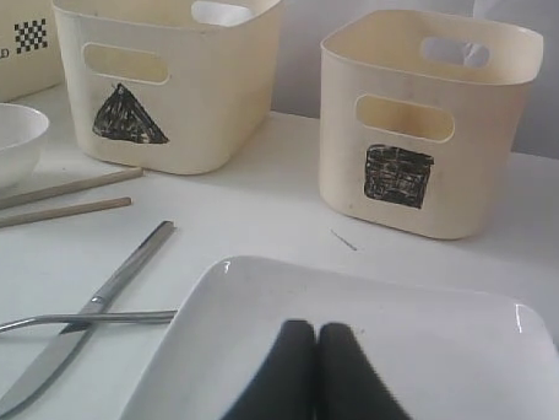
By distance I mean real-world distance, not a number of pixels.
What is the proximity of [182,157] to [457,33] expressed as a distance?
12.64 inches

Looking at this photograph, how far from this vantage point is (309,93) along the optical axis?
0.80 m

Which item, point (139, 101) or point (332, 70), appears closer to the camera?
point (332, 70)

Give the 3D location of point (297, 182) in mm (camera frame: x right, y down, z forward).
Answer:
(18, -28, 604)

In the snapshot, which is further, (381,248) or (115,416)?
(381,248)

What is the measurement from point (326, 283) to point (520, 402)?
14.3 cm

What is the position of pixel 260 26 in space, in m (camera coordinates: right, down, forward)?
(-0.019, -0.186, 0.613)

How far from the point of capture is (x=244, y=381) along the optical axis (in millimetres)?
363

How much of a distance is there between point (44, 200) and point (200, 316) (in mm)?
231

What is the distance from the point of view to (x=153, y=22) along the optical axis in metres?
0.75

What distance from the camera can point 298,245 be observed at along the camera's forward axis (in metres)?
0.50

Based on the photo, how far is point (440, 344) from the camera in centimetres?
38.9

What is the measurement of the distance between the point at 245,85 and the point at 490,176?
270 mm

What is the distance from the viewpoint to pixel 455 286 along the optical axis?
0.46 meters

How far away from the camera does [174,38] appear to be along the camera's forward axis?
0.53 m

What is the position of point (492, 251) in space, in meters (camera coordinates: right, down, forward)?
(0.179, 0.035, 0.502)

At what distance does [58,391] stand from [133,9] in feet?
1.58

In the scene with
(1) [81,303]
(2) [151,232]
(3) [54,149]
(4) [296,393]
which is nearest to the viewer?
(4) [296,393]

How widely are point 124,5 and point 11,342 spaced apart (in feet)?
1.41

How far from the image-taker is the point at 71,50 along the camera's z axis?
1.859ft

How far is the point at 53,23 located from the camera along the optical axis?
2.446ft

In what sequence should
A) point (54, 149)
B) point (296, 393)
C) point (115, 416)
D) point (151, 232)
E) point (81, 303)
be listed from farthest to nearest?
1. point (54, 149)
2. point (151, 232)
3. point (81, 303)
4. point (115, 416)
5. point (296, 393)

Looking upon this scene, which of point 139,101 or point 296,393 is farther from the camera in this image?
point 139,101
